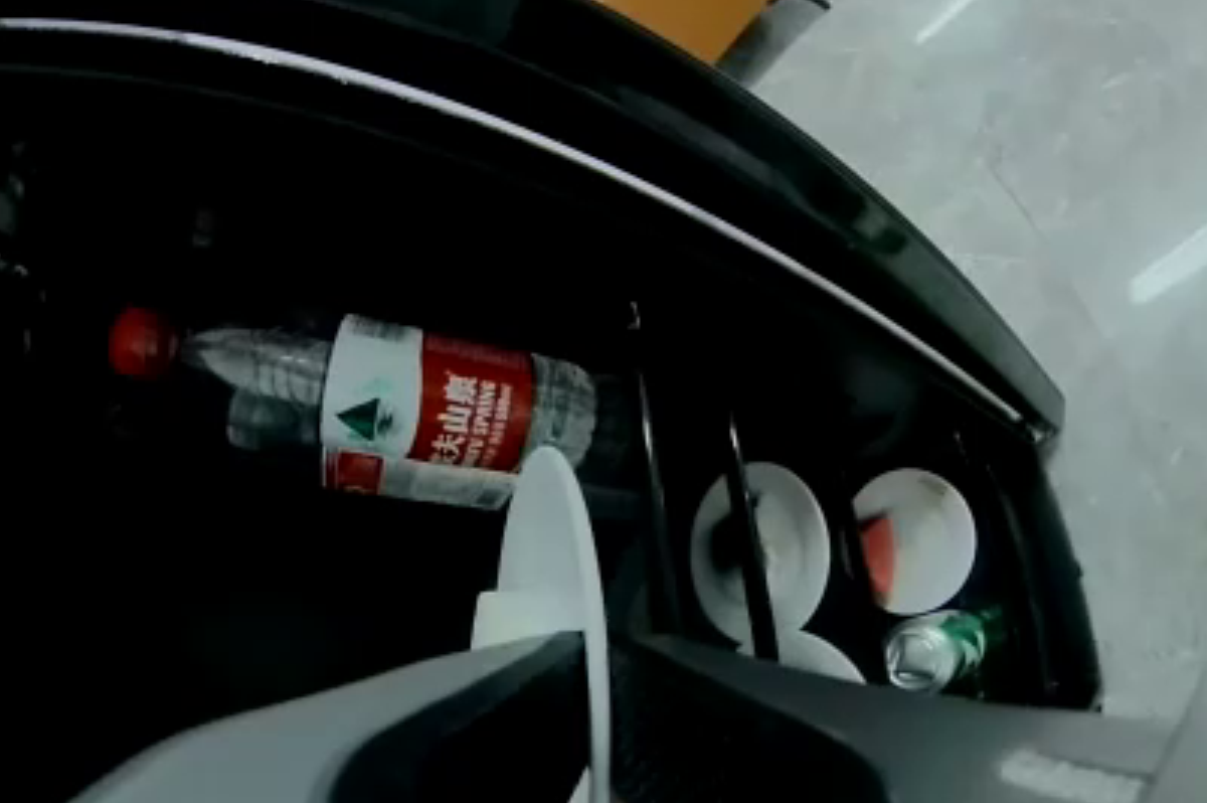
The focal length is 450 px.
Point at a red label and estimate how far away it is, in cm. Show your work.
Pixel: (478, 393)
Opposite edges: (465, 467), (481, 344)
Size in the image = √((481 − 465)² + (467 − 344)²) = 124 px
Physical size ≈ 5.7 cm
Distance from the camera = focal length × physical size / size in the image = 450 × 5.7 / 124 = 20.7 cm
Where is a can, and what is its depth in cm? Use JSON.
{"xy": [933, 650], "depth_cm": 28.0}
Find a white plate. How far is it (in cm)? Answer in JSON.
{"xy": [792, 526], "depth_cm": 34.9}
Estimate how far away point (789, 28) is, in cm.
99.0
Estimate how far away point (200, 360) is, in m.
0.160
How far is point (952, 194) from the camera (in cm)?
61.3
